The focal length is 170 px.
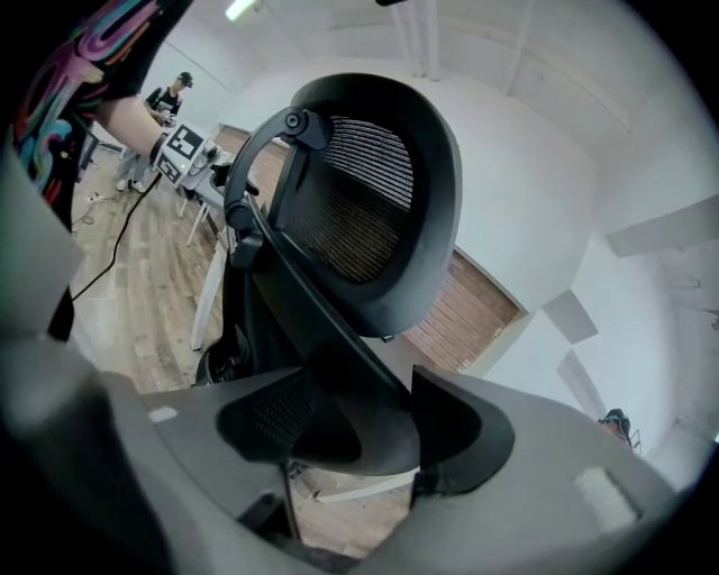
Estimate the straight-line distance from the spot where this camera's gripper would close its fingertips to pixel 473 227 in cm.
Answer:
110.8

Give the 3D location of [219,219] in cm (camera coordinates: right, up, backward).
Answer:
(-185.0, 85.5, -172.0)

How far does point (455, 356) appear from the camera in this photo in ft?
3.265

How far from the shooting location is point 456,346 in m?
0.996

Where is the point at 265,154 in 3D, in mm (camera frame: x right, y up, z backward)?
(-1228, 1660, -1647)

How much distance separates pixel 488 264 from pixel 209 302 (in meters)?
1.533

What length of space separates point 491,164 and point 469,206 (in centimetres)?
38.3

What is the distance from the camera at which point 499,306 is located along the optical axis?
0.907 metres

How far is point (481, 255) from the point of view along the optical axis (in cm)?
87.2

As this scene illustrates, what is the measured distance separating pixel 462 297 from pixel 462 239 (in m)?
0.360

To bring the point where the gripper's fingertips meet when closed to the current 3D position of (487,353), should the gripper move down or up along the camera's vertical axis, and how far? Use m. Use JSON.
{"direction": "down", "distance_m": 0.376}

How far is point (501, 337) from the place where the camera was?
860 mm

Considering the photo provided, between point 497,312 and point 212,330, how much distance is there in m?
1.951

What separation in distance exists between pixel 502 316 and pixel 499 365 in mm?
324

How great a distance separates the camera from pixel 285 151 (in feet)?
4.977

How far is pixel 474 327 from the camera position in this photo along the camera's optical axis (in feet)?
3.149

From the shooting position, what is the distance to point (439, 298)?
104.4 centimetres

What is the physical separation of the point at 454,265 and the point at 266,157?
7.795 ft

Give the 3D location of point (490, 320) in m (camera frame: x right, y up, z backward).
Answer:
(0.817, -0.225, -0.925)

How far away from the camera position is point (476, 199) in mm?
872
